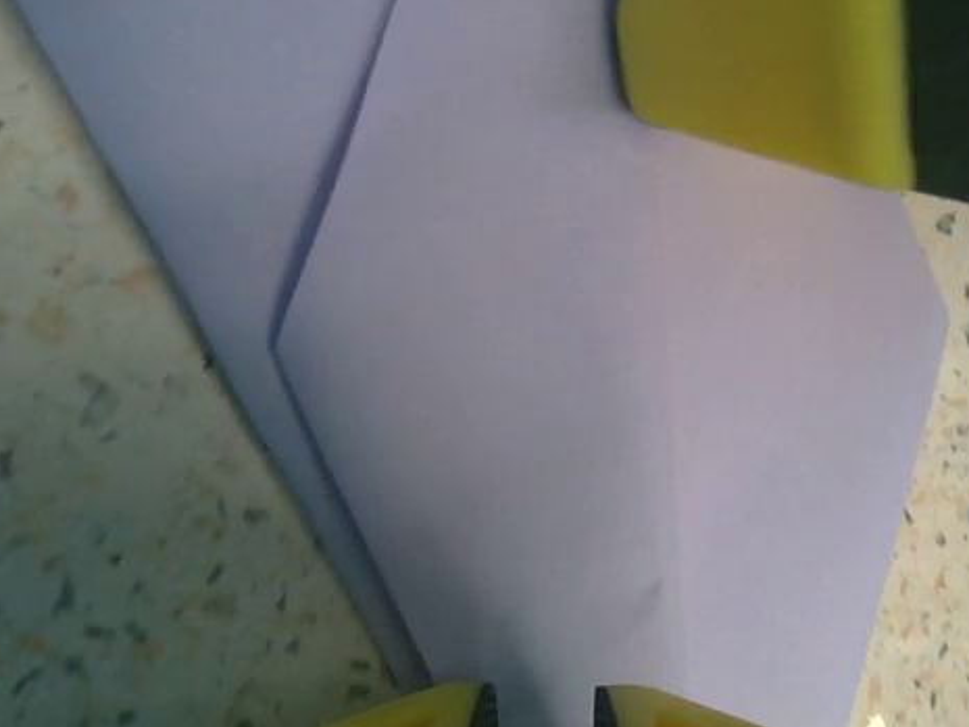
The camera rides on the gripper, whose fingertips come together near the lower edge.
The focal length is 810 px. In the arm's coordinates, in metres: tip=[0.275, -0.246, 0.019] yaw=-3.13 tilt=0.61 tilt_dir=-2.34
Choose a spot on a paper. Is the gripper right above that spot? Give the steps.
Paper: at (609, 363)
Where the gripper would land: (509, 694)
Offset right in the image: about 0.013 m
Offset up in the image: about 0.042 m
Image right, in the arm's axes = (cos(yaw), sin(yaw)) = (cos(-3.13), sin(-3.13)) = (-1.000, -0.012)
Image up, in the arm's axes = (-sin(yaw), cos(yaw)) = (0.012, -1.000)
Move = offset right * image right + offset up * image up = 0.013 * (-1.000, -0.012) + 0.042 * (0.012, -1.000) = (-0.012, -0.042) m
Goal = tip + move = (0.275, -0.246) + (-0.012, -0.042) = (0.263, -0.288) m
Distance to move = sqrt((-0.012)^2 + (-0.042)^2) = 0.044 m
Lined up (within 0.02 m)? 0.044 >= 0.02, so no
